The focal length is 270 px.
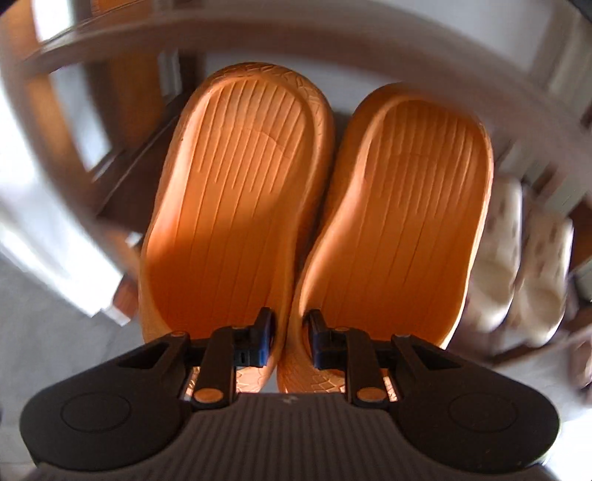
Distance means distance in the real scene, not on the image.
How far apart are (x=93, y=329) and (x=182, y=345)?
0.779 metres

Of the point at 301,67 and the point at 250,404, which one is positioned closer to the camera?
the point at 250,404

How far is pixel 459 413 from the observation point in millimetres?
45

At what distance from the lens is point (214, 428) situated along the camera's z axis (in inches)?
1.77

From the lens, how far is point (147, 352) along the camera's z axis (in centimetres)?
7.4

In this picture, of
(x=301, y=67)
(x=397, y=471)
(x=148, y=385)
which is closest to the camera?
(x=397, y=471)

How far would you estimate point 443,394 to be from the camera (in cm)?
5.2

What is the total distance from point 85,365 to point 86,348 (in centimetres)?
5.0

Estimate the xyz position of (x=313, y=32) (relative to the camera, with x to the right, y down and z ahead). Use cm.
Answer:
(2.7, -27.2, 26.5)

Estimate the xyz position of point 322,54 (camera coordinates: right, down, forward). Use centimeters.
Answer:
(3.9, -25.3, 29.2)

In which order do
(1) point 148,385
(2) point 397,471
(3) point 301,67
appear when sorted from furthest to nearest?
(3) point 301,67
(1) point 148,385
(2) point 397,471

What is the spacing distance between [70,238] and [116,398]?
0.503 m

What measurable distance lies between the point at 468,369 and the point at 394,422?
3.1 centimetres

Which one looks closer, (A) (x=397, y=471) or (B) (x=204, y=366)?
(A) (x=397, y=471)

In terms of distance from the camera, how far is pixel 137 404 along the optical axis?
4.8 centimetres

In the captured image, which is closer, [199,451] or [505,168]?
[199,451]

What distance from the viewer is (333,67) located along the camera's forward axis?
30.5 cm

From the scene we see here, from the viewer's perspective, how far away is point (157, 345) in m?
0.078

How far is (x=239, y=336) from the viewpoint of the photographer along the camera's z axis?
0.095 m

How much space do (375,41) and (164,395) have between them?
0.381 m

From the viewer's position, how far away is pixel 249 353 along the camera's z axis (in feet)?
0.305

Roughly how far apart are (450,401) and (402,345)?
3.2cm

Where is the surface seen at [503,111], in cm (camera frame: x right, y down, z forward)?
(30.4, -20.0, 27.2)
